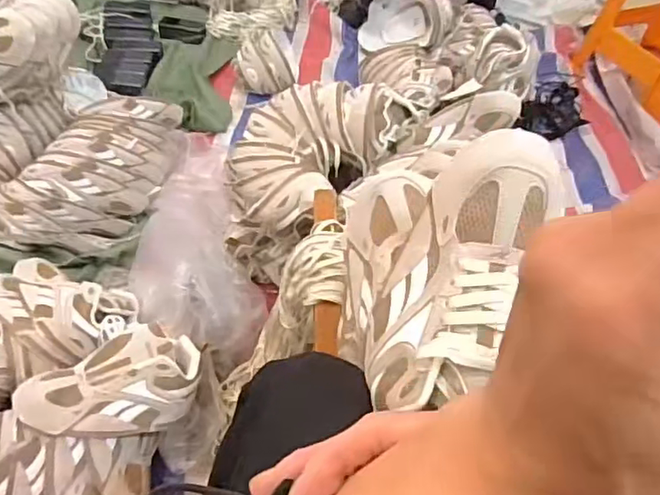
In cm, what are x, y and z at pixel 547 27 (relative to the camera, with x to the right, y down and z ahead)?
(68.0, -68.7, 180.2)

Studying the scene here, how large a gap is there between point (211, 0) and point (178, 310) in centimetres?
111.2

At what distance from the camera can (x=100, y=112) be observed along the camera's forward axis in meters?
1.201

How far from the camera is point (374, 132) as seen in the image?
0.969 metres

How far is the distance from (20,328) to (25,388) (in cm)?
11.2

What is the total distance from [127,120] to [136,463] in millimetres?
697

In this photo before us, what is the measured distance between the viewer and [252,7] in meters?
1.650

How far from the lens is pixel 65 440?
74.4cm

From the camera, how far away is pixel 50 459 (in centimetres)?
74.0

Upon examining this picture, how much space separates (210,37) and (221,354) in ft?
3.350

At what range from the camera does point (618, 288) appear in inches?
4.81

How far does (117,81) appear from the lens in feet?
4.749

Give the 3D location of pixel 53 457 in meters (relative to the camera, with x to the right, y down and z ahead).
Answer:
(-0.357, 0.271, 0.739)

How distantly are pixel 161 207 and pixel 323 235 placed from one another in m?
0.528

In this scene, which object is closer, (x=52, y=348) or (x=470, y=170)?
(x=470, y=170)

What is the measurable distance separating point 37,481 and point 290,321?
38.2 centimetres

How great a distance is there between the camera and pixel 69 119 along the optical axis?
1.229 metres

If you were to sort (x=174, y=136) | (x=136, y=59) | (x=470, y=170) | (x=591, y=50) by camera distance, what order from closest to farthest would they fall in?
(x=470, y=170), (x=174, y=136), (x=136, y=59), (x=591, y=50)

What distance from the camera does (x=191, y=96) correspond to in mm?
1453

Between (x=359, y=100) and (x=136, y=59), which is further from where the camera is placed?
(x=136, y=59)

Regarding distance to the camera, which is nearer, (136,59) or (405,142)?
(405,142)

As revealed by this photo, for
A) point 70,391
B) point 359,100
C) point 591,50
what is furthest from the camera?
point 591,50

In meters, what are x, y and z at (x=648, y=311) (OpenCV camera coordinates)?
(0.065, 0.013, 0.118)
